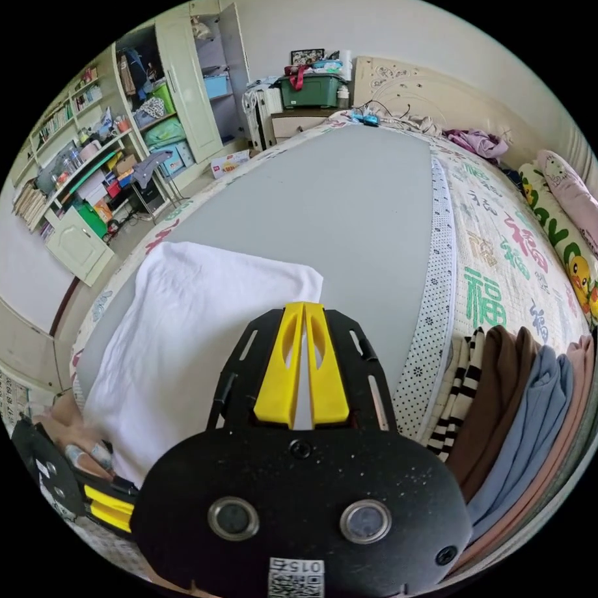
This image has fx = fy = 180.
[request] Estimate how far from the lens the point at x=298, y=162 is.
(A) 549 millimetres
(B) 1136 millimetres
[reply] A
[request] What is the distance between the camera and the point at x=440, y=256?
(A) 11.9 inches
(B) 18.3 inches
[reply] A
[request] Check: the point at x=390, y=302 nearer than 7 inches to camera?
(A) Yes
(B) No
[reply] B
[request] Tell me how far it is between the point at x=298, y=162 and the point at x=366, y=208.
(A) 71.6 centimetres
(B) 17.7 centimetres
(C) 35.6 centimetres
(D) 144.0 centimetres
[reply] C
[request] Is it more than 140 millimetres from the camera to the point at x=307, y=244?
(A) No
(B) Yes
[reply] B
